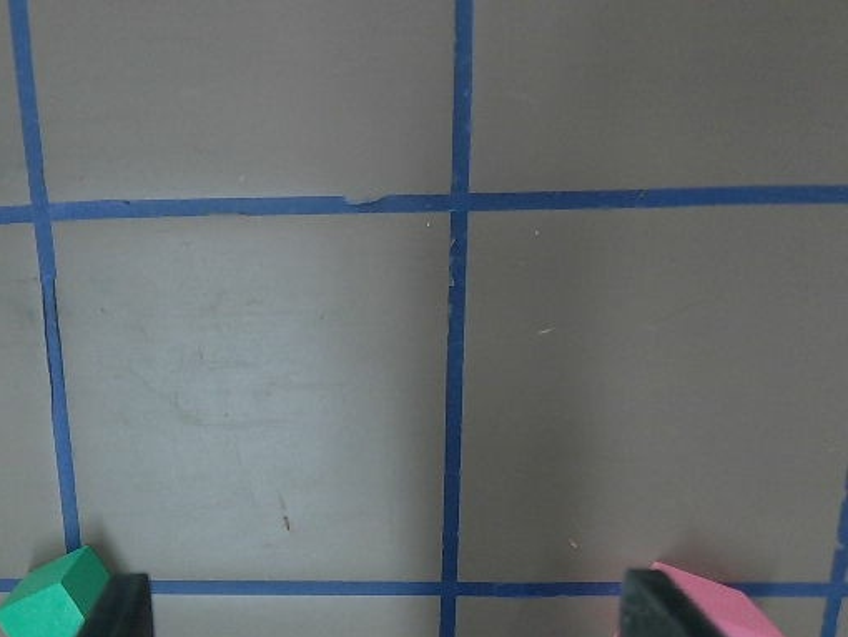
[request] If someone said the green cube at (40, 616) is to the right of the pink cube at (727, 607) in this photo, would they be right?
[reply] no
[request] On a centred gripper, which side is a bumper pad against the pink cube at (727, 607) least needed, left or right?
[reply] left
